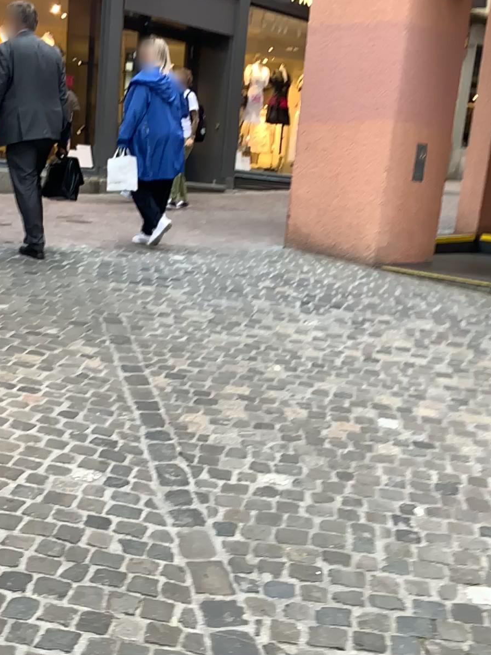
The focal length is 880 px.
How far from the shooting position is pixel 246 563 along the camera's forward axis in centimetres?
262

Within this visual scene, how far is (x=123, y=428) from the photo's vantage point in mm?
3530

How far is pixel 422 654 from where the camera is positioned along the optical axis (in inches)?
88.6

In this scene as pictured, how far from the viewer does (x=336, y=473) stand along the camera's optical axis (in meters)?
3.29

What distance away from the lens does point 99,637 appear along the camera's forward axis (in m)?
2.18

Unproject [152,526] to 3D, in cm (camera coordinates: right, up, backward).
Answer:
(-30, -64, -278)

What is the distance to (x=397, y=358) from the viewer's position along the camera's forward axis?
4.82m

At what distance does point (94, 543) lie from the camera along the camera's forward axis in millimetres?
2627

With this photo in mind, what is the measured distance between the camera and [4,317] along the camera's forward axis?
4869 mm

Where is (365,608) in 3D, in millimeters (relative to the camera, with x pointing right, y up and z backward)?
(340, -798, -2438)

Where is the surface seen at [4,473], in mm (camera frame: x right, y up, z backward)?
(-824, -500, -2982)

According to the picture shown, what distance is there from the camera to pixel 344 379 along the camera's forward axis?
4400 millimetres

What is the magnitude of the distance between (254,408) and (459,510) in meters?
1.14
